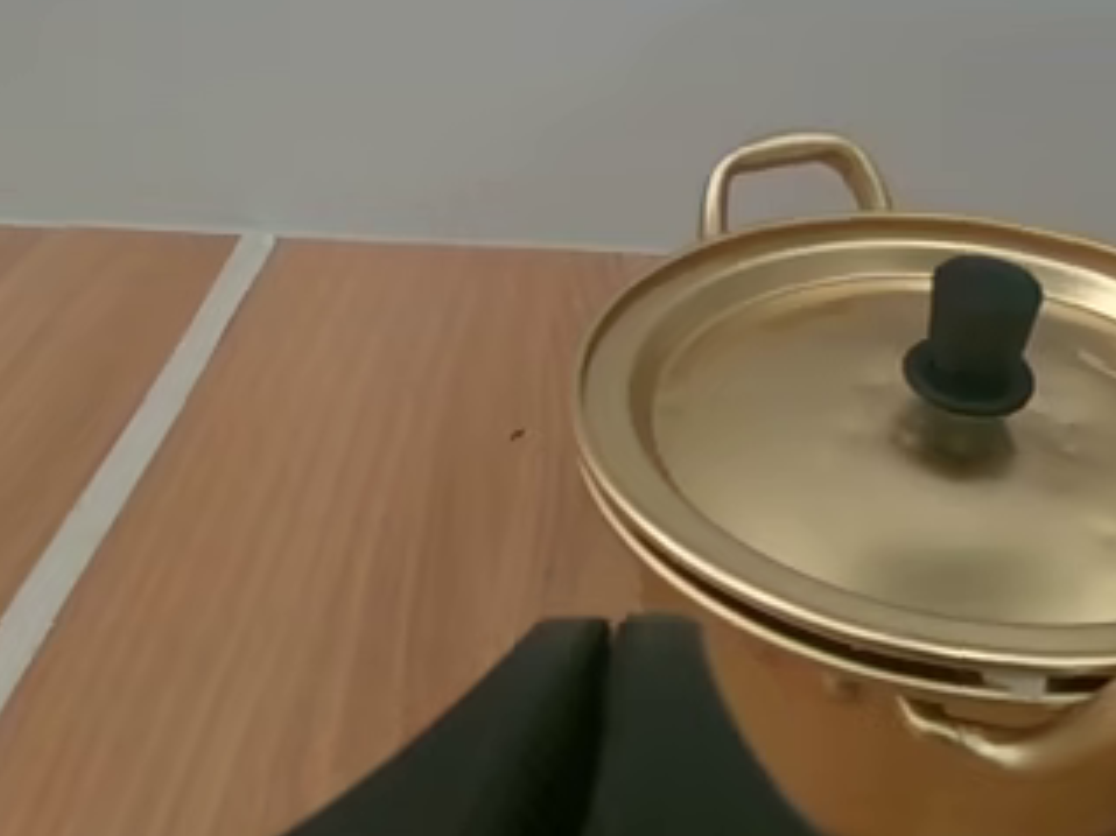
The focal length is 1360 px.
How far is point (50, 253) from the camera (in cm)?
46.8
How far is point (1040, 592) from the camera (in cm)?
24.0
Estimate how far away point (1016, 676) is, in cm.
22.0
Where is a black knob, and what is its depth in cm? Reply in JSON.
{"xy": [967, 369], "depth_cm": 27.9}
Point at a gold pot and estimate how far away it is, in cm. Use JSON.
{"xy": [1012, 501], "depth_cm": 25.9}
